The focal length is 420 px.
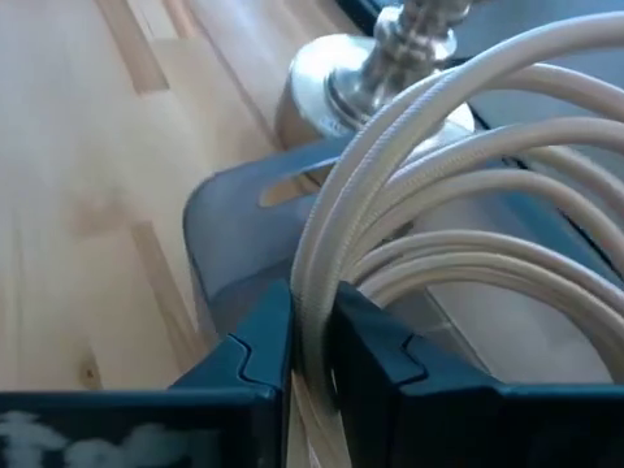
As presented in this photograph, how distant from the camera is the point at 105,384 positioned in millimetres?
175

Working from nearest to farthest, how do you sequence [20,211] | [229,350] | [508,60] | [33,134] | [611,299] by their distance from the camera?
[229,350] → [508,60] → [611,299] → [20,211] → [33,134]

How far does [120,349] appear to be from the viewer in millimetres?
184

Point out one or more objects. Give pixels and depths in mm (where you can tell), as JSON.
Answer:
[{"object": "beige HDMI cable coil", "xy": [447, 156]}, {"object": "grey bin", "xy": [241, 221], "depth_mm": 152}]

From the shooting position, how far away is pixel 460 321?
24.2 cm

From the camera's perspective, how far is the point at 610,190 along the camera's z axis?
0.421ft

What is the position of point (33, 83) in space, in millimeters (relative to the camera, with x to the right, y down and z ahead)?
(-174, -94, 248)

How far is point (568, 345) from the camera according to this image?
25.5 cm

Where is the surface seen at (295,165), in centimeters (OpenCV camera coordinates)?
(-0.7, -2.6, 16.2)

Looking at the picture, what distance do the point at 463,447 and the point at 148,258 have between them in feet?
0.63

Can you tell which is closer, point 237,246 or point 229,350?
point 229,350

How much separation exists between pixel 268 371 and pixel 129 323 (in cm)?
15.3

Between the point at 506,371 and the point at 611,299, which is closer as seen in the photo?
the point at 611,299

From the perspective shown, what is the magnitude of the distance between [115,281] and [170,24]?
219 mm

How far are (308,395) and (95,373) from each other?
0.12m

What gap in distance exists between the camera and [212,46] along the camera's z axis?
0.32 m

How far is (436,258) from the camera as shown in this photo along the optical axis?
0.14 metres

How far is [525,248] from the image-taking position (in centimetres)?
14.8
